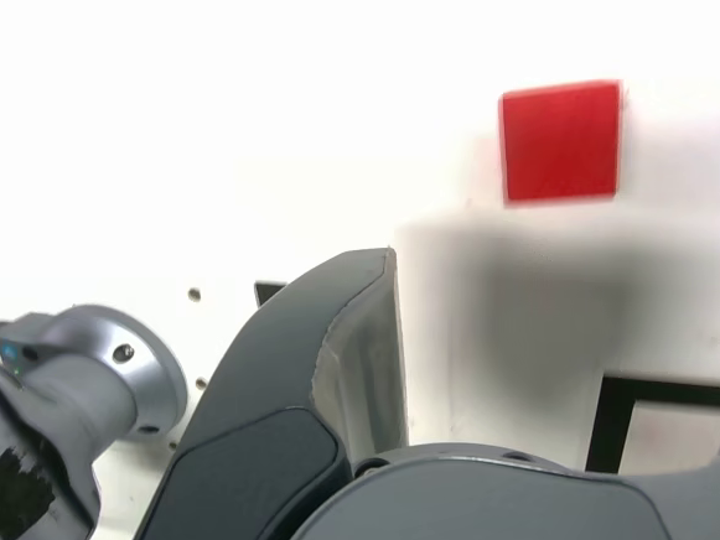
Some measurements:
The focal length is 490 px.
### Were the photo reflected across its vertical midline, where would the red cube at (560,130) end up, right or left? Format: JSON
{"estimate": "left"}

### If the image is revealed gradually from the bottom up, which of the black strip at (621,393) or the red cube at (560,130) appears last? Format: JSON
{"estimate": "the red cube"}

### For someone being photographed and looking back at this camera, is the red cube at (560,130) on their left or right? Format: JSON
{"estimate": "left"}

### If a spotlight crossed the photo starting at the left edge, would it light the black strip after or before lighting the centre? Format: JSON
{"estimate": "after"}

